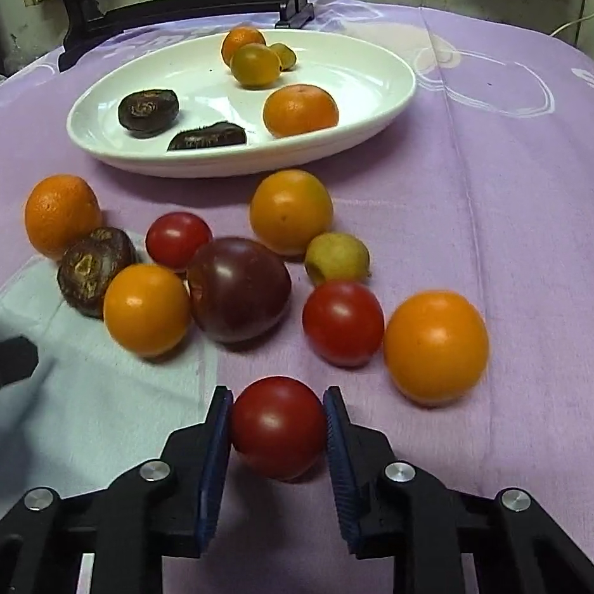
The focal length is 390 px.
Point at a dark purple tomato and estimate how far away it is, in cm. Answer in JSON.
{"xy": [239, 290], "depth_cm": 13.1}
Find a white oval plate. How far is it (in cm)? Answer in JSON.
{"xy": [359, 77], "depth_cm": 27.7}
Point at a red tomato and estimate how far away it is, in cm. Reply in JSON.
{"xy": [278, 426], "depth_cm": 10.4}
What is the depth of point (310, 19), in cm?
43.2
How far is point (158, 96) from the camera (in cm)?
23.8
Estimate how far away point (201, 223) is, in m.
0.17
